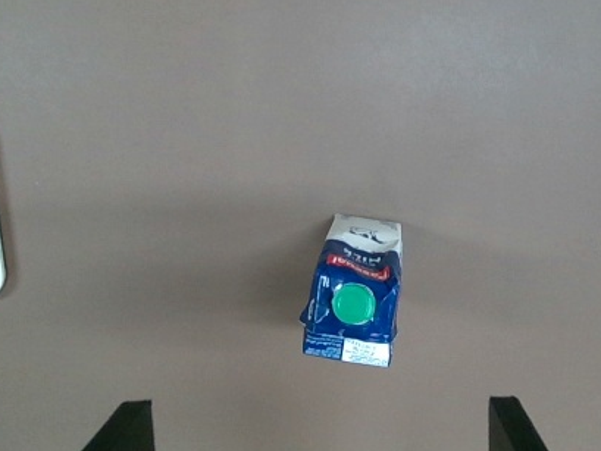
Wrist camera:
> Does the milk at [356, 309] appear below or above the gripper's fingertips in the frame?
The milk at [356, 309] appears above the gripper's fingertips in the frame.
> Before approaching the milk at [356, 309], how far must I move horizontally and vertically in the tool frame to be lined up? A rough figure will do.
1 centimetre to the right, then 6 centimetres down.
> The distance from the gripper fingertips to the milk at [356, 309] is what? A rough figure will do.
About 28 centimetres.
